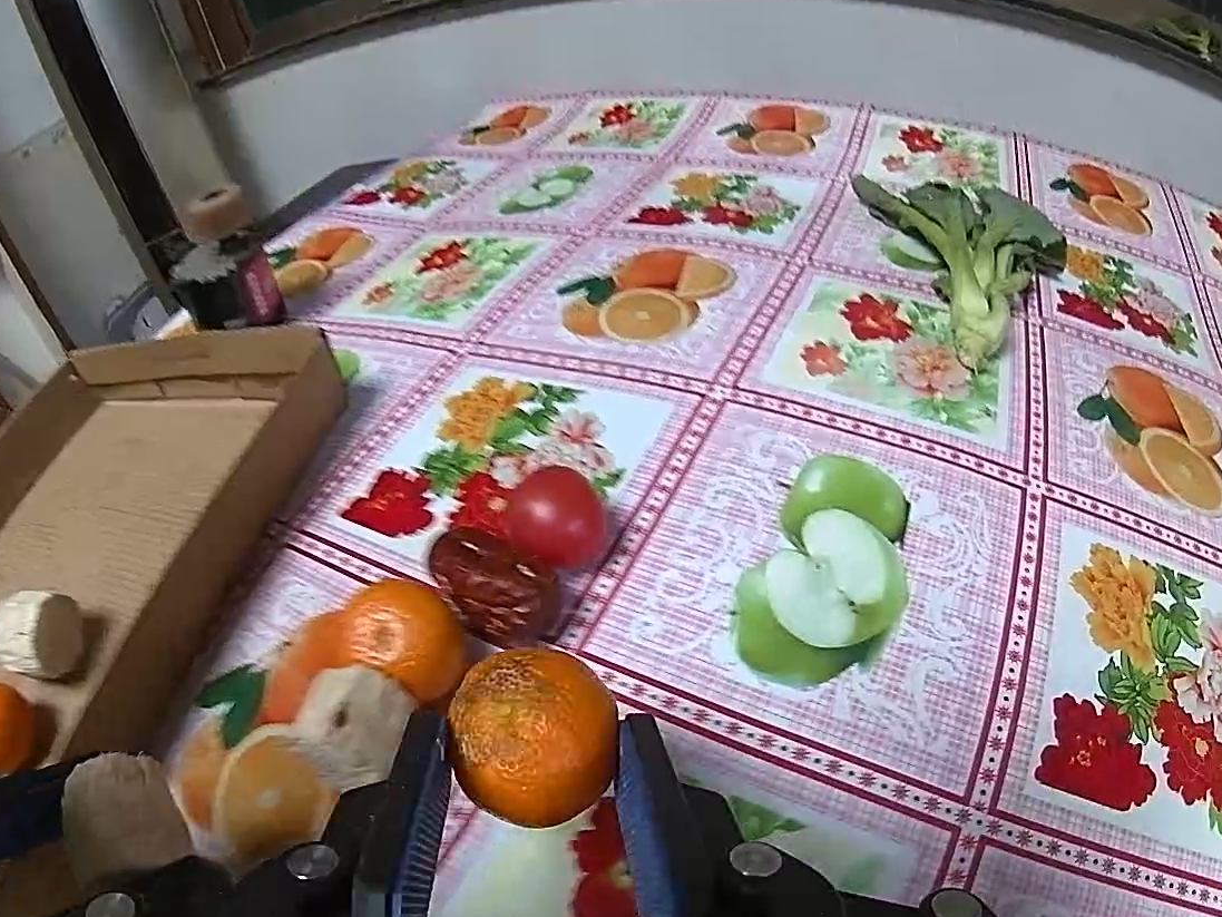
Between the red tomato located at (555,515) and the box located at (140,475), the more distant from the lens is the box.
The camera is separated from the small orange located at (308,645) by 218 mm.
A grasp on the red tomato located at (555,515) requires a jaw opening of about 29 mm.
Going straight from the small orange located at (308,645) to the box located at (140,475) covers 158 mm.
